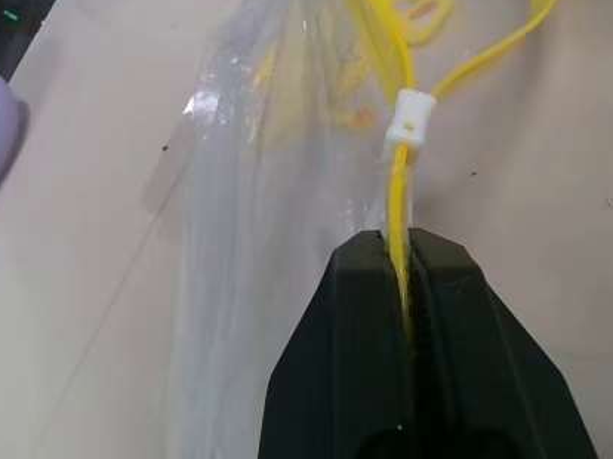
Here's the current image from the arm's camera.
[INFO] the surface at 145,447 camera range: 196mm
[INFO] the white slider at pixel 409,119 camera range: 112mm
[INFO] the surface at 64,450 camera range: 233mm
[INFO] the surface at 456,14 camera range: 168mm
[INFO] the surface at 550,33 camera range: 144mm
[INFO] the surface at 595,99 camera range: 129mm
